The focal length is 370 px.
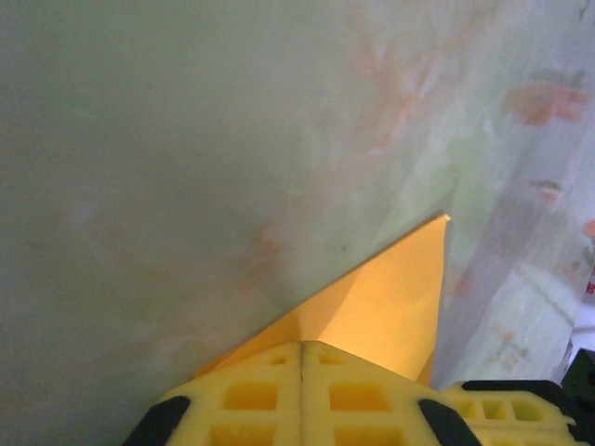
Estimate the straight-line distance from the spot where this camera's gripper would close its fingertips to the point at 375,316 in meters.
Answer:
0.032

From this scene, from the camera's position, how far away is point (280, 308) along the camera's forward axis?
8.5cm

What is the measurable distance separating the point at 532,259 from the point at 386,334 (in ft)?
0.556

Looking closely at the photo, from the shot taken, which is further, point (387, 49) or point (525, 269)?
point (525, 269)

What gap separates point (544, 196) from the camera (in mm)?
219

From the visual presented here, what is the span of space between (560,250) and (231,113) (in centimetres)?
33.0

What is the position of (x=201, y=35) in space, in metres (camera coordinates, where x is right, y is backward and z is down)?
(-0.015, -0.056, -0.029)

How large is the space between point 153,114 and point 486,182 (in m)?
0.138

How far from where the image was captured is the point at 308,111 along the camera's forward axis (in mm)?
75

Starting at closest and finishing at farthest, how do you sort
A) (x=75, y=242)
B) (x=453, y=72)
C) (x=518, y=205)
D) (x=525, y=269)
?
1. (x=75, y=242)
2. (x=453, y=72)
3. (x=518, y=205)
4. (x=525, y=269)

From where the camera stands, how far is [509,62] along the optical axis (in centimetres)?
13.4

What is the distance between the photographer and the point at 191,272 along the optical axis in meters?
0.066

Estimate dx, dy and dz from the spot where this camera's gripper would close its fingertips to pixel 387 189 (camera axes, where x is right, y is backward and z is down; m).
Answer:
(0.024, -0.007, -0.039)

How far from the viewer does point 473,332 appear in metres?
0.194

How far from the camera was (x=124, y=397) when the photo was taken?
0.064m

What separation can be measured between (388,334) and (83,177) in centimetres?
10.7

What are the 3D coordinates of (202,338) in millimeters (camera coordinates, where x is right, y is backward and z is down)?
(-19, -72, 23)

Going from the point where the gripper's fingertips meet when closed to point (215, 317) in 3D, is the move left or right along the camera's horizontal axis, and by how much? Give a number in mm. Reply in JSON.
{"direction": "left", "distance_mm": 18}

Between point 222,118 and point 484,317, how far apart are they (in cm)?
19.3

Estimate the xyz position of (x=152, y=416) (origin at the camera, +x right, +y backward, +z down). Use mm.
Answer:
(-23, -59, 32)

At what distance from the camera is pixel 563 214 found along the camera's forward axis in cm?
27.0

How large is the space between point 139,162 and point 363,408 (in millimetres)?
62

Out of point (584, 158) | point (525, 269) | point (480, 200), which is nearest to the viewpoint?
point (480, 200)

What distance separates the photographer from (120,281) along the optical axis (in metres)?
0.058

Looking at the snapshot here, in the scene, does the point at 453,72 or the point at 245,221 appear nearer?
the point at 245,221

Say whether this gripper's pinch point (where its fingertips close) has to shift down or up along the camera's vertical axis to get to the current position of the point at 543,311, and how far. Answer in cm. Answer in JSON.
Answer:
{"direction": "down", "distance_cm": 4.9}

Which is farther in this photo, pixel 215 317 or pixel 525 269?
pixel 525 269
